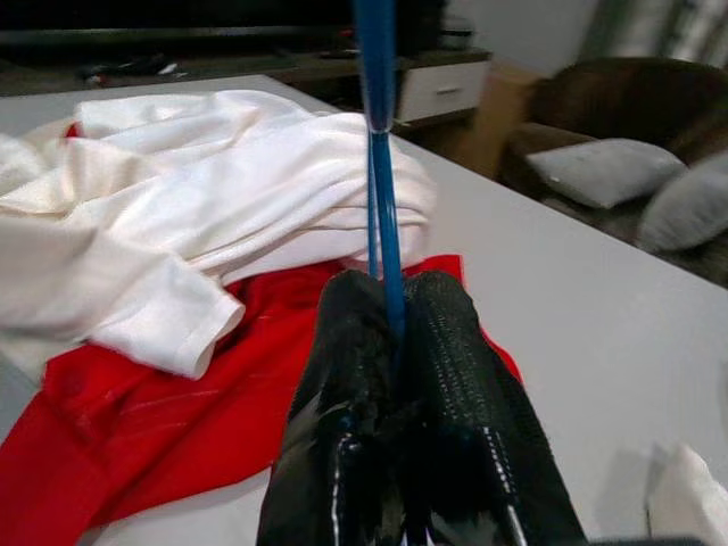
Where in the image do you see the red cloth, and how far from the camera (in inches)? 205,421, 8.6 inches
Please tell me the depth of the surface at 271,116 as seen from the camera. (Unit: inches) 13.8 inches.
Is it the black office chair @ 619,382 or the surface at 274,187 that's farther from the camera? Not visible.
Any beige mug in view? Nope.
